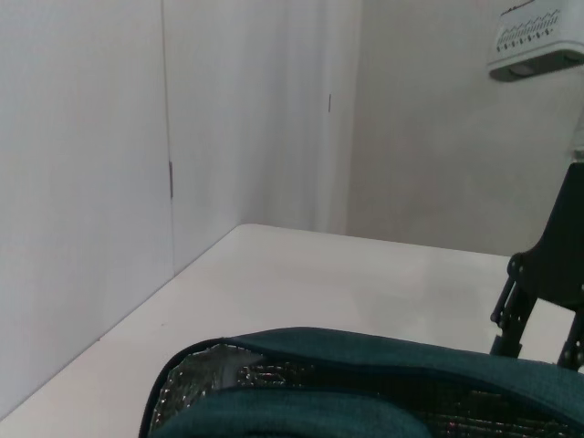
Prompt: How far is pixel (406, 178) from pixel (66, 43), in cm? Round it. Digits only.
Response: 146

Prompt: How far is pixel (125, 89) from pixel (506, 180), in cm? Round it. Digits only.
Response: 144

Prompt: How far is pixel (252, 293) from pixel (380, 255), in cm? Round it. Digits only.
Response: 23

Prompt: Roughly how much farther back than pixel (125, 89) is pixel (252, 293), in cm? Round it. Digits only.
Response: 14

